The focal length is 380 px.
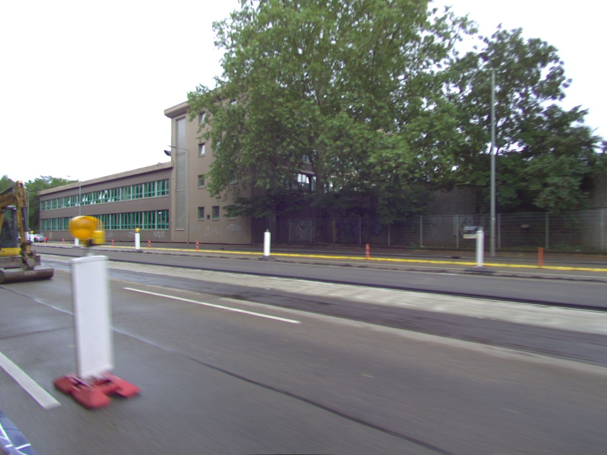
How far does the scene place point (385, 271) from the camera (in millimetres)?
12236

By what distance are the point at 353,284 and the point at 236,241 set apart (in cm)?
3069

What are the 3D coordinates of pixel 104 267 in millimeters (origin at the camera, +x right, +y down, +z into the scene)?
(-8875, 1733, 16569)

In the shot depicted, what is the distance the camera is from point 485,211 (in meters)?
28.8

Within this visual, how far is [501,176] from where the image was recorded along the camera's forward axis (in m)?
23.8

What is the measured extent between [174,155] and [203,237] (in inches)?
467

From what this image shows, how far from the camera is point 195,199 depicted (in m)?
44.4

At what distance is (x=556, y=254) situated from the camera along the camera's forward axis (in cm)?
2191

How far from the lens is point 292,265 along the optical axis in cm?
1449

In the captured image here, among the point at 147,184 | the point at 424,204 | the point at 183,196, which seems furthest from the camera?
the point at 147,184

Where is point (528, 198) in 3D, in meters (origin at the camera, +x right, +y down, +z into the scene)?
(14.46, -1.81, 24.82)

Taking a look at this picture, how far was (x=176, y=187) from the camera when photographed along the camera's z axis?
47481mm

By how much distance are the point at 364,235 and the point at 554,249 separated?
50.5 feet

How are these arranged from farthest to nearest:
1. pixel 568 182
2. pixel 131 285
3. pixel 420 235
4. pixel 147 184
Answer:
pixel 147 184
pixel 420 235
pixel 568 182
pixel 131 285

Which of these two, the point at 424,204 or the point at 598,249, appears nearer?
the point at 598,249

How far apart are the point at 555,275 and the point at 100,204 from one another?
65519 mm

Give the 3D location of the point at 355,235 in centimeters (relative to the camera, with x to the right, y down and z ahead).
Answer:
(490, 74, 3620)

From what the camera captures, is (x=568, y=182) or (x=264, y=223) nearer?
(x=568, y=182)

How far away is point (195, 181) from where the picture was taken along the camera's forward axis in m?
44.5

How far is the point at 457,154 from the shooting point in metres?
27.1

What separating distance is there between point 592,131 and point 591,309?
18.7 m

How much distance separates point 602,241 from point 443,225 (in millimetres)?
10508
